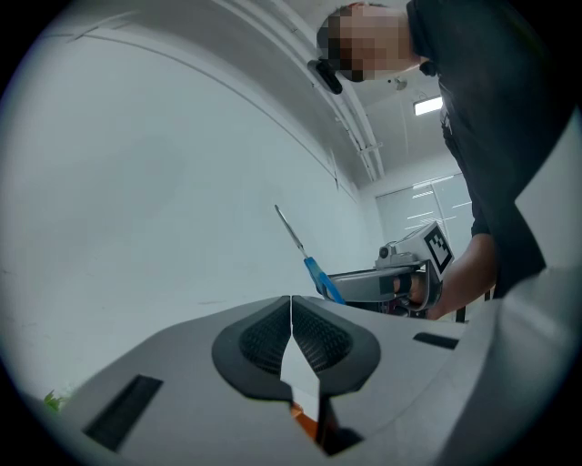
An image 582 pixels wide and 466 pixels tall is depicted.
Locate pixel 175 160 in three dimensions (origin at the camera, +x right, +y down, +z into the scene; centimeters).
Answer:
(-38.5, -23.6, 34.2)

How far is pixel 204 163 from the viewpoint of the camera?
1.392 feet

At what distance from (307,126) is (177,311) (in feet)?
5.943

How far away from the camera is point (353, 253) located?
1.470 m

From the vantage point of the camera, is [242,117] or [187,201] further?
[242,117]

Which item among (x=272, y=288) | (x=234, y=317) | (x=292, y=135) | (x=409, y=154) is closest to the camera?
(x=234, y=317)

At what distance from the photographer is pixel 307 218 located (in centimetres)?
87.6

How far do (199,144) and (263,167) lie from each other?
319 millimetres

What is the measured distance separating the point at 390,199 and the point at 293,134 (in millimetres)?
2242

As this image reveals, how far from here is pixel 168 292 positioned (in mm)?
280

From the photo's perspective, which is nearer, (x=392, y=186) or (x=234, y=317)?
(x=234, y=317)

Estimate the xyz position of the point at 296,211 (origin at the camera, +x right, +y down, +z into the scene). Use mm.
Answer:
(31, -121, 801)

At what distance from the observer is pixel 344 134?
2205mm

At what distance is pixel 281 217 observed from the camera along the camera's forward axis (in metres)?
0.674

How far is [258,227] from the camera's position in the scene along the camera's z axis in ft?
1.867

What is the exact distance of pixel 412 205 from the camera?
196.4 centimetres

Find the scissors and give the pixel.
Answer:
[318, 270]

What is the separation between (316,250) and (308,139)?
112.5 centimetres
